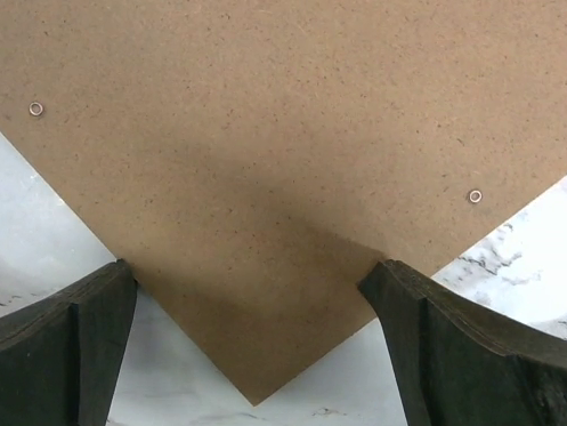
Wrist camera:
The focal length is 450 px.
Could you estimate how far the spot at (x=391, y=16) is from the camera in mm? Roughly is fine. Just the number.
Answer:
139
Give me the depth of the spot at (x=517, y=80). (in mm) Roughly is fine. Just the number.
Answer:
146
What's the spatial distance between the spot at (x=82, y=56) and the spot at (x=89, y=54) in mm? Roughly is fine. Just the number.
Answer:
2
camera to the spot at (x=74, y=216) distance pls
(in mm) Roughly is fine. Just the number.
Answer:
146
depth from camera for the spot at (x=82, y=56)
(in mm) Roughly is fine. Just the number.
Answer:
136
The spot at (x=391, y=16) from the spot at (x=484, y=190), distance in mm? Roughly is fine. Just the number.
Answer:
65
How far does the spot at (x=484, y=190) lie from the point of view of this shot in mm? Roughly is fine. Just the number.
Answer:
153
Estimate the distance that separates the spot at (x=444, y=71) and the spot at (x=74, y=216). (in mm) Roughly is fine. Just the number.
Answer:
129
